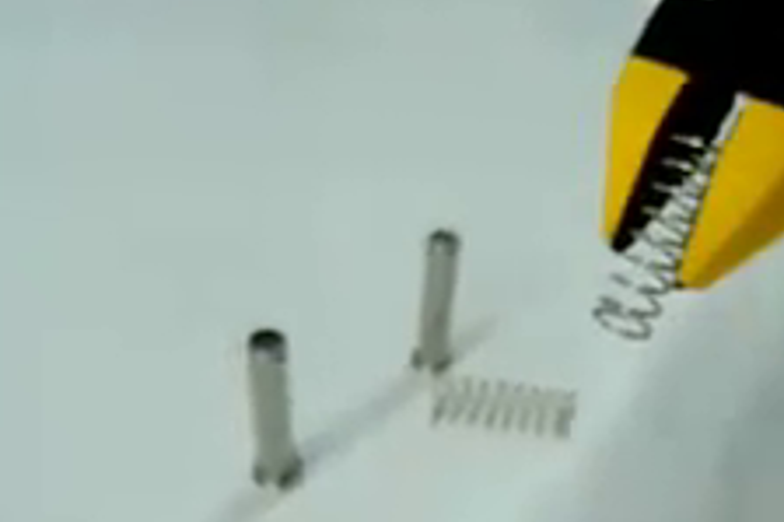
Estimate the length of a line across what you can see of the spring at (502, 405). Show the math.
Actual size ≈ 5.0 cm
Edge pixels: (436, 398), (571, 413)
Size in the image = √((571 - 436)² + (413 - 398)²) = 136 px
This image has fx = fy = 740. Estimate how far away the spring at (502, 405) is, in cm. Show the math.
Distance = focal length · actual size / size in the image = 740 · 5.0 / 136 = 27.2 cm
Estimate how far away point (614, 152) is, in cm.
17.6
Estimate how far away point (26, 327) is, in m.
0.27
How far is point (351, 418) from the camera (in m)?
0.26
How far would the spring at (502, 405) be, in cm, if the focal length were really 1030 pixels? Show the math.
Distance = focal length · actual size / size in the image = 1030 · 5.0 / 136 = 37.9 cm
